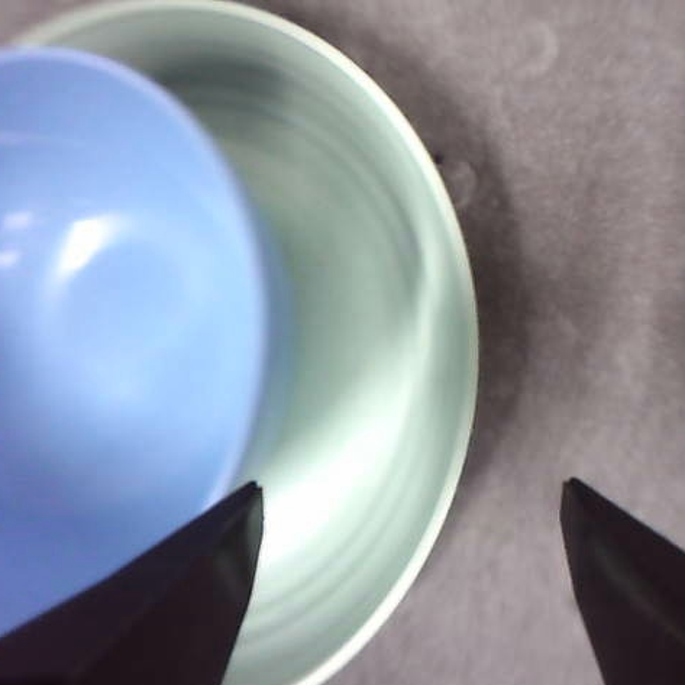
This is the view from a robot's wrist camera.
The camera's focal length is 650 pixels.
[request] would moving the blue bowl @ <106, 304> left put more distance between it and the gripper?
[reply] yes
[request] From the gripper, is the green plate @ <367, 427> toward the right or left edge of the image?
[reply] left
[request] Which way, up or down in the image, would the blue bowl @ <106, 304> have to slide to end up at the green plate @ <367, 427>?
[reply] down
